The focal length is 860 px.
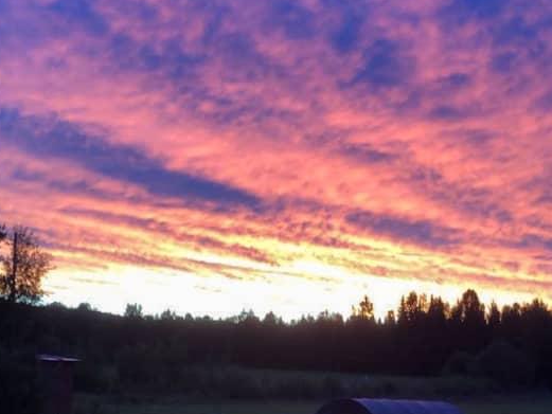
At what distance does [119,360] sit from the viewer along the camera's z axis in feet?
249

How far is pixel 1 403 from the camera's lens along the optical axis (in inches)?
1097

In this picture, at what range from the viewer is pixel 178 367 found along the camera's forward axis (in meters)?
75.5

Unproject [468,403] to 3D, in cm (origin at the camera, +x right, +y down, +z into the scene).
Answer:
(1654, 1691, 7166)

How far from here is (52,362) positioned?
93.3ft

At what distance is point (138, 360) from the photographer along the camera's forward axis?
248 ft

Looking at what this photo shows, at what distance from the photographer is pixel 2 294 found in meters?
44.6

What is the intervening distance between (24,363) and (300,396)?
43453 millimetres

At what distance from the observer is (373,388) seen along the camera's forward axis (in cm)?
7495

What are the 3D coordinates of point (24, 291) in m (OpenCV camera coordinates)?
(-13.98, 4.79, 49.14)

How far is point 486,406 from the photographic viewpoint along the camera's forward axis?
70.3 meters

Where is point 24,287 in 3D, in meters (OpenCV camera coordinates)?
(-14.12, 4.60, 49.67)

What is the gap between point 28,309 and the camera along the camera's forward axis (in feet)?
157
